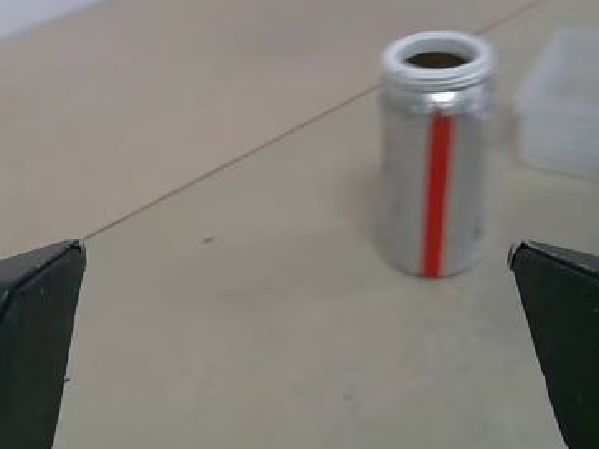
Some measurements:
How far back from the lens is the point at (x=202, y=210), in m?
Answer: 0.372 metres
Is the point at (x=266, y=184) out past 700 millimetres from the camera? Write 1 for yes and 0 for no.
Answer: 0
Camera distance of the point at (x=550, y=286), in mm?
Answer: 96 millimetres
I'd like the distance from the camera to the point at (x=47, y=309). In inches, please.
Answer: 3.2 inches
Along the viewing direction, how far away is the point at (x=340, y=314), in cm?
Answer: 29.7 centimetres
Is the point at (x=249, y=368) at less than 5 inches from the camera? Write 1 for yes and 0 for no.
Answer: 0
